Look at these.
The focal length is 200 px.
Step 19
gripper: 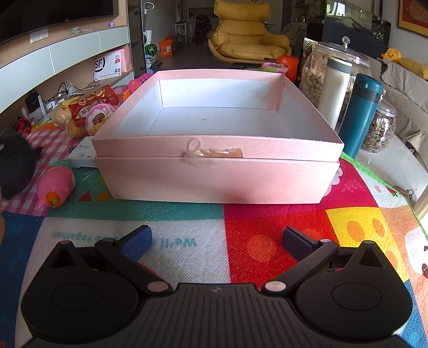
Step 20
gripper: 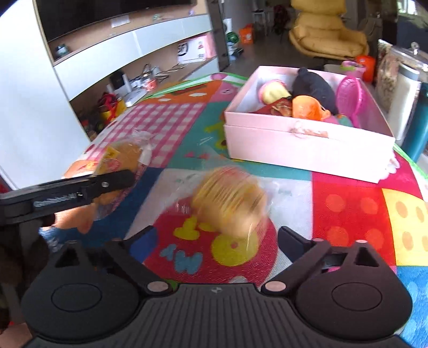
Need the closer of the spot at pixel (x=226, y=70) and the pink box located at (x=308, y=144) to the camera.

pink box located at (x=308, y=144)

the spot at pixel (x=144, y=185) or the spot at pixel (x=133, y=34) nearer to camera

spot at pixel (x=144, y=185)

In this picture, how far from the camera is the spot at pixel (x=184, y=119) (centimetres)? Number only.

36.1

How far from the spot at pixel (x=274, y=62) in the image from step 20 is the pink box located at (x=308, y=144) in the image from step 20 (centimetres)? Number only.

254.4

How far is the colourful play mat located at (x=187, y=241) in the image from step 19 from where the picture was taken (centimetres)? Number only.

14.9

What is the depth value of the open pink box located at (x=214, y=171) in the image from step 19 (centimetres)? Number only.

14.8

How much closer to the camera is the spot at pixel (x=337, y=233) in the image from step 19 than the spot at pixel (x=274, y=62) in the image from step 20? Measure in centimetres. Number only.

201.9

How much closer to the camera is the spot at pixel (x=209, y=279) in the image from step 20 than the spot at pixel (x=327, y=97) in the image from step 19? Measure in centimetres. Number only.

26.3

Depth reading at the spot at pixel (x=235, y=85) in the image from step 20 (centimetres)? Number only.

43.6

